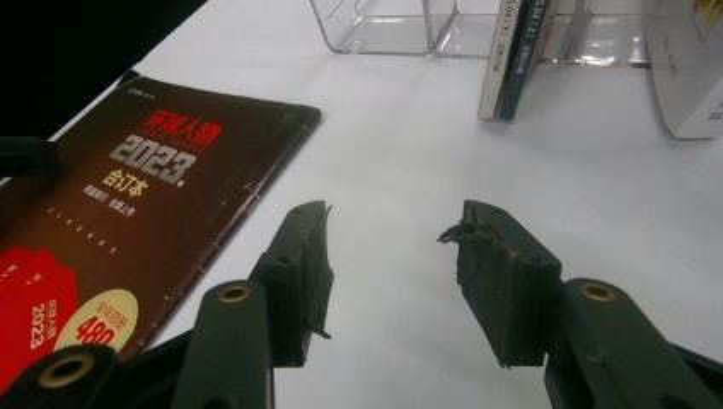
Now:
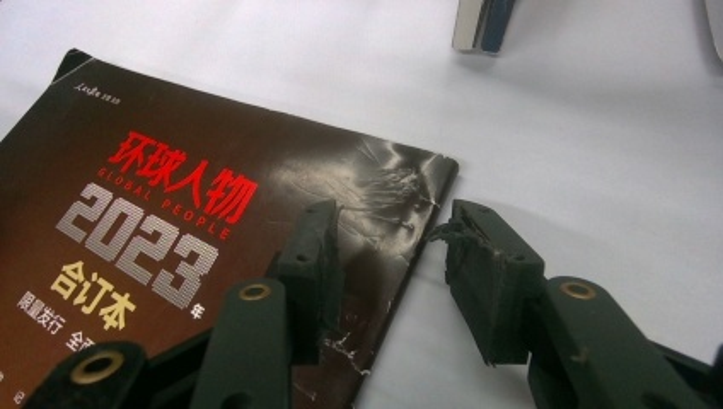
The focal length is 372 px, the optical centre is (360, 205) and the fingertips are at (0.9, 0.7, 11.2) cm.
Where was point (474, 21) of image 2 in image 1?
[494, 99]
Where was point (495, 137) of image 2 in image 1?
[510, 178]
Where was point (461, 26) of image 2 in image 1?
[484, 102]
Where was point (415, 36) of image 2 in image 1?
[449, 109]
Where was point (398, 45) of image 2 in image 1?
[436, 115]
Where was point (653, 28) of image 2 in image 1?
[622, 106]
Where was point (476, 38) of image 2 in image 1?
[496, 110]
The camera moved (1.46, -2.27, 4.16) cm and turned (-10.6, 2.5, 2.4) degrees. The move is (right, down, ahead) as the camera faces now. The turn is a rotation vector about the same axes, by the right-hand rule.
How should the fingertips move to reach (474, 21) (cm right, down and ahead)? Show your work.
Match in image 1: (494, 99)
Lens distortion: small
Corrected for the turn = (494, 99) rotated by (10.6, -2.5, -2.4) degrees = (479, 16)
Disparity in x = 479 − 474 = 5 px, too small to triangulate
Estimated depth ≈ 12.1 cm
Right of the camera = (x − centre x) × depth / focal length = (474 − 360) × 12.1 / 372 = 3.7 cm
Down from the camera = (y − centre y) × depth / focal length = (21 − 205) × 12.1 / 372 = -6.0 cm
Offset = (right, down, depth) − fingertips = (3.7, -6.0, 12.1) − (0.9, 0.7, 11.2) = (2.8, -6.7, 0.9) cm
Would the fingertips close on that exact spot? no
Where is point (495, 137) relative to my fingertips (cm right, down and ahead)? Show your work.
Match in image 1: (510, 178)
Lens distortion: small
Corrected for the turn = (510, 178) rotated by (10.6, -2.5, -2.4) degrees = (493, 102)
Disparity in y = 102 − 137 = -35 px
Pixels from centre = 102 − 205 = -103 px
Depth = (focal length × move down − pixels from centre × move ahead) / disparity = (372 × (-2.27) − (-103) × 4.16) / (-35) = (-844.44 − (-428.48)) / (-35) = -415.96 / (-35) = 11.9 cm
Right of the camera = (x − centre x) × depth / focal length = (495 − 360) × 11.9 / 372 = 4.3 cm
Down from the camera = (y − centre y) × depth / focal length = (137 − 205) × 11.9 / 372 = -2.2 cm
Offset = (right, down, depth) − fingertips = (4.3, -2.2, 11.9) − (0.9, 0.7, 11.2) = (3.4, -2.9, 0.7) cm
Would the fingertips close on that exact spot? no
